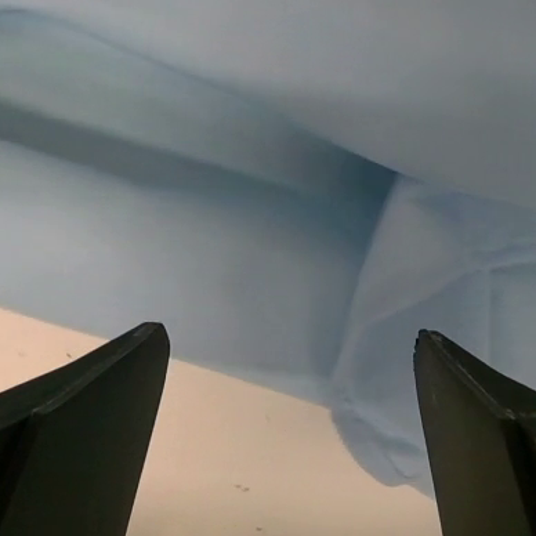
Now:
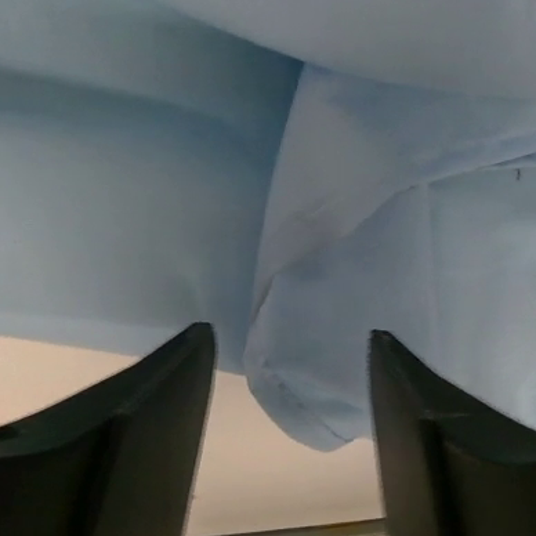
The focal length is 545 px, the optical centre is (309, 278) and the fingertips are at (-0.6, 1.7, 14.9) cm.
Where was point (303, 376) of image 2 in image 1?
[376, 415]
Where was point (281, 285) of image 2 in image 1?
[365, 337]
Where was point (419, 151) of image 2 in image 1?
[487, 242]
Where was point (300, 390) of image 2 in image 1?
[372, 426]
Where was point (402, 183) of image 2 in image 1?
[471, 266]
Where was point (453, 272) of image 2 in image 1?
[515, 348]
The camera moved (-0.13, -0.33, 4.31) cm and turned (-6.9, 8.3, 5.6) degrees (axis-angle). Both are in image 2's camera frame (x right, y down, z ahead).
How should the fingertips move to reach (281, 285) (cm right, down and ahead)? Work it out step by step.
Match in image 1: (365, 337)
Lens distortion: too large to triangulate
Estimated depth ≈ 15.1 cm
Right of the camera = (x - centre x) × depth / focal length = (281 - 309) × 15.1 / 545 = -0.8 cm
Down from the camera = (y - centre y) × depth / focal length = (285 - 278) × 15.1 / 545 = 0.2 cm
From the fingertips = (right, down, depth) - fingertips = (-0.8, 0.2, 15.1) - (-0.6, 1.7, 14.9) = (-0.2, -1.5, 0.2) cm
Would the fingertips close on that exact spot? maybe
